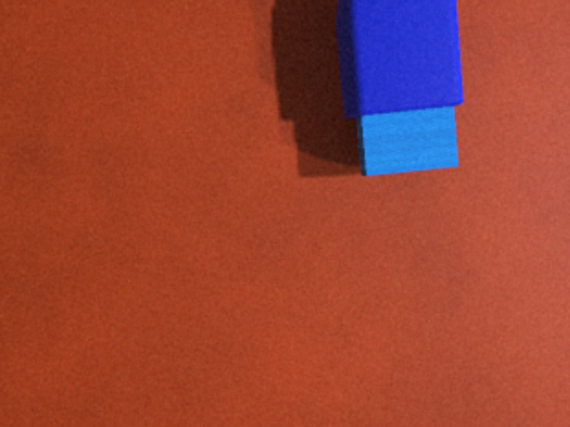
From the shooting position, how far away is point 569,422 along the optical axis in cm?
22.0

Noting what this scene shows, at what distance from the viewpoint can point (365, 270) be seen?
21.0 cm

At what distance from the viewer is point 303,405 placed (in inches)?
8.29

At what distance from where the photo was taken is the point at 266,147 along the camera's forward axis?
205mm

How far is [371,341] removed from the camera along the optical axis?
0.695 ft

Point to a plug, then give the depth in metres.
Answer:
(400, 72), 0.191 metres
